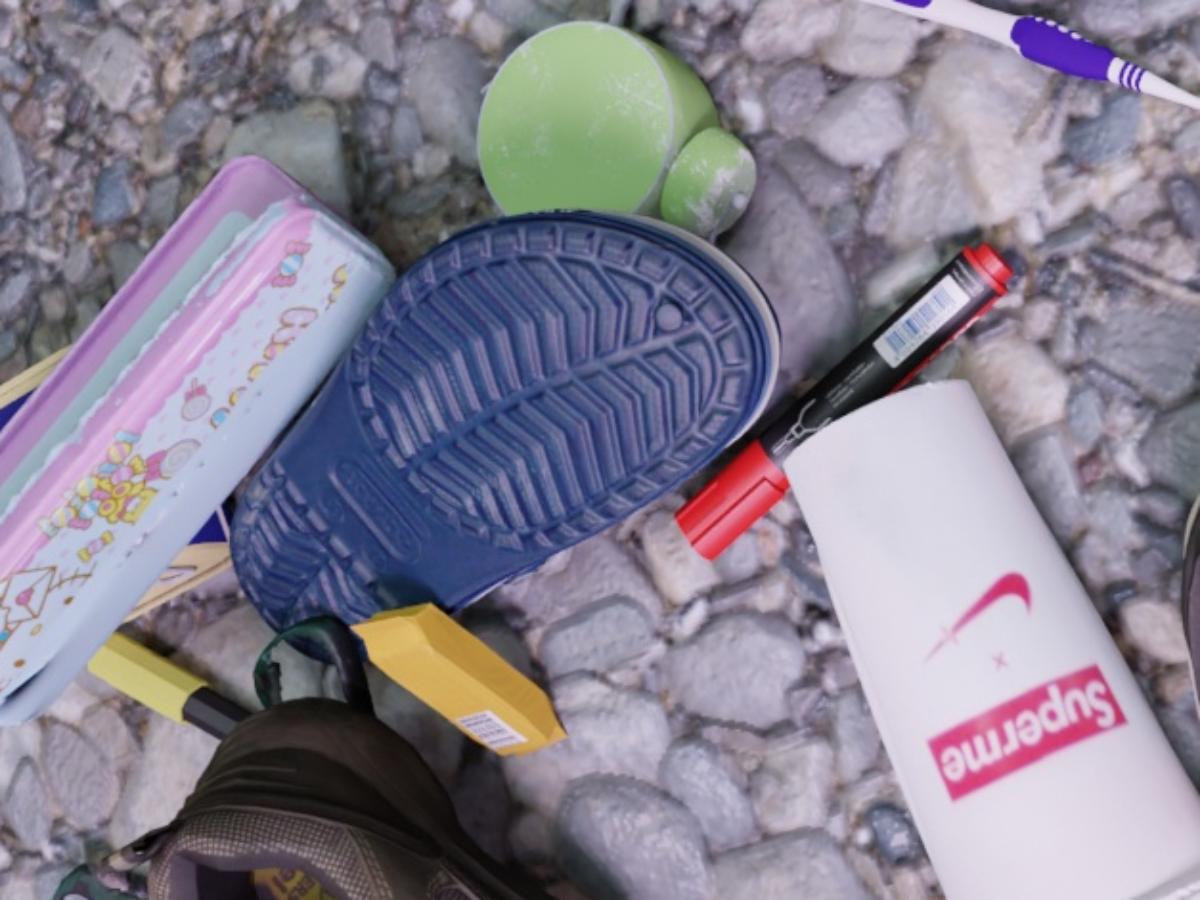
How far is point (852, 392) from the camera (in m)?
0.593
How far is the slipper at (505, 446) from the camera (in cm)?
61.1
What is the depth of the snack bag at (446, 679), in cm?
61.4
